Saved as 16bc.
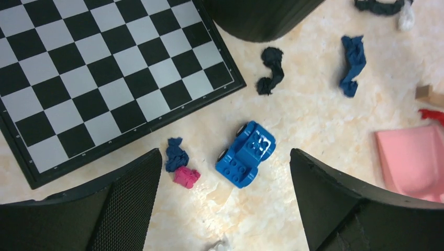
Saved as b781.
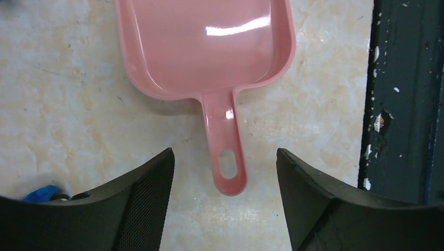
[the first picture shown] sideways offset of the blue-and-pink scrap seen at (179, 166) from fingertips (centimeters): 7 to the left
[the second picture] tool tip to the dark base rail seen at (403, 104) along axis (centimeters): 7
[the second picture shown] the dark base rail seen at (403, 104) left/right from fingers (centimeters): 17 to the right
